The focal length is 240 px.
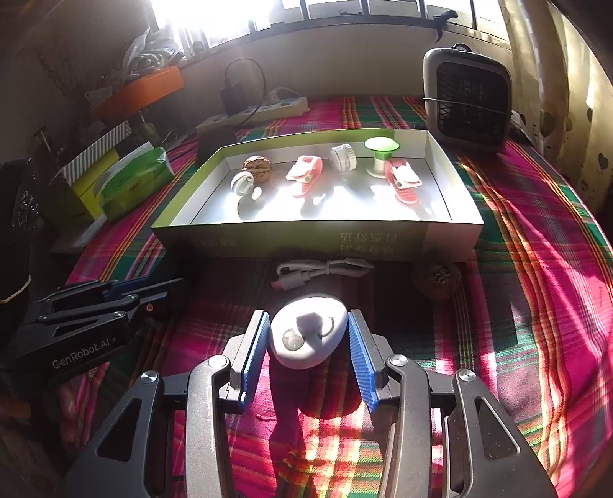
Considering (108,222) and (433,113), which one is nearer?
(433,113)

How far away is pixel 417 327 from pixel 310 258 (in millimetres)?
79

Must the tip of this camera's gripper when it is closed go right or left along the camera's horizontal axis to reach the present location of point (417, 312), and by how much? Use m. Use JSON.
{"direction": "right", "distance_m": 0.064}

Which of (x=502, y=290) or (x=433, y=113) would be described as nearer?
(x=502, y=290)

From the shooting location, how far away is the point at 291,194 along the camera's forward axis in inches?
8.41

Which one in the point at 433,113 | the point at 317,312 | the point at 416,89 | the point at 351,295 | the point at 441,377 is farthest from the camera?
the point at 416,89

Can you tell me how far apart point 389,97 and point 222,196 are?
0.452 meters

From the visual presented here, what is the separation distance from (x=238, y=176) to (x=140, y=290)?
13.9 centimetres

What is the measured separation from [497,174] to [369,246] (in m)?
0.211

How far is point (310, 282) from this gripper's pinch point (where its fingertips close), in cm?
2.8

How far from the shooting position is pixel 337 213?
0.608 ft

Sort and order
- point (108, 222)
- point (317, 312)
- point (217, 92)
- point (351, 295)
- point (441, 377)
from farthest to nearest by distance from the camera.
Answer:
1. point (217, 92)
2. point (108, 222)
3. point (351, 295)
4. point (317, 312)
5. point (441, 377)

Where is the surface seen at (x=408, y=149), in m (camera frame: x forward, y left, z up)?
(0.215, -0.110, 0.114)

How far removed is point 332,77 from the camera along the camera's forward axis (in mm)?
442

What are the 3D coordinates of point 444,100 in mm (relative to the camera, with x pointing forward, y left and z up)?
(194, -163, 183)

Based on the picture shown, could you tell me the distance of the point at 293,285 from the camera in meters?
0.144

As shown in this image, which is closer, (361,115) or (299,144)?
(299,144)

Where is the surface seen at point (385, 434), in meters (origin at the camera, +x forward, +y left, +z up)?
(0.084, -0.038, -0.084)

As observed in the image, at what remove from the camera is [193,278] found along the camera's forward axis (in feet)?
0.565

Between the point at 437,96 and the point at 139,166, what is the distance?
42.7 centimetres

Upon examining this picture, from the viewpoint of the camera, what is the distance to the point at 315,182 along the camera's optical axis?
8.63 inches

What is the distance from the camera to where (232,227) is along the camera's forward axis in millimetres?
146

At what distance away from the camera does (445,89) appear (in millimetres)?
184

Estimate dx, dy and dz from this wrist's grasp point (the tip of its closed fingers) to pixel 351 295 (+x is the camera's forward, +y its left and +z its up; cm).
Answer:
(1.0, -2.7, 1.3)

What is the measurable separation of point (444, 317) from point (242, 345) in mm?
110

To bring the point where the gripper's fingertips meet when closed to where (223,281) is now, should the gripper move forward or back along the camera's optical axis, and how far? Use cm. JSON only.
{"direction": "forward", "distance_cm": 3.5}

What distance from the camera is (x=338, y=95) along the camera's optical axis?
47.2cm
